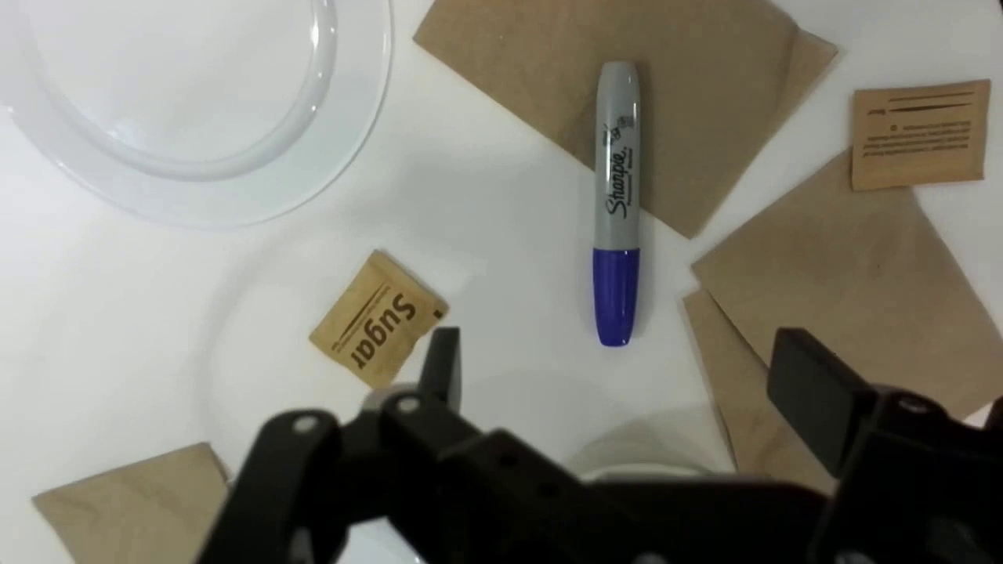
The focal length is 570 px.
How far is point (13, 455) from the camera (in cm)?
31.9
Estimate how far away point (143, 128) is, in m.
0.274
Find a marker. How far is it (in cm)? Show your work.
Location: (616, 195)
Endpoints: (614, 346), (621, 61)
Apparent size = sqrt((621 - 614)**2 + (346 - 61)**2) = 285 px
Actual size ~ 13.7 cm
Distance from the camera = focal length * actual size / apparent size = 570 * 13.7 / 285 = 27.4 cm
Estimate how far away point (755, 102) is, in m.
0.272
